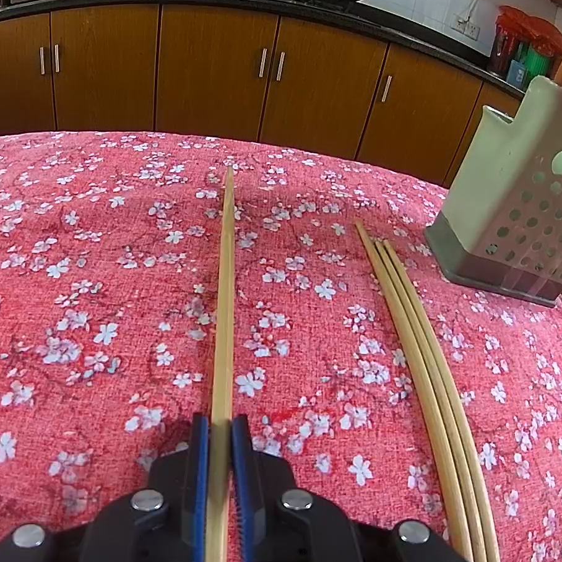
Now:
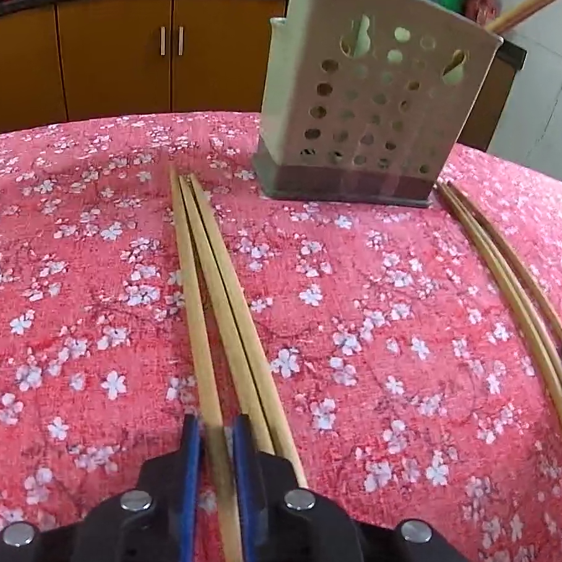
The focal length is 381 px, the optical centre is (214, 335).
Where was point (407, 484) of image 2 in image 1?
[553, 561]
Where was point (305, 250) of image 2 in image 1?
[488, 345]
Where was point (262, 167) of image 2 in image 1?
[443, 247]
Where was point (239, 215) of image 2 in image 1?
[434, 297]
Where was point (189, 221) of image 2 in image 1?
[399, 295]
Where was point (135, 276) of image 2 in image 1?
[362, 349]
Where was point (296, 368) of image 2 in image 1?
[494, 462]
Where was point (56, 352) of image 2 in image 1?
[299, 426]
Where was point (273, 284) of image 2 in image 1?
[473, 377]
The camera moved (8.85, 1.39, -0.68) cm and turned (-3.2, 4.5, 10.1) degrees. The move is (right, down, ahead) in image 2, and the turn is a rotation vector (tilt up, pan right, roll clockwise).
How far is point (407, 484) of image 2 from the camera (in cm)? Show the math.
In image 1: (553, 561)
Lens distortion: too large to triangulate
Depth ~ 11.8 cm
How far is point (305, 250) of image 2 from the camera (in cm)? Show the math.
In image 1: (488, 345)
Lens distortion: too large to triangulate
Depth ~ 18.8 cm
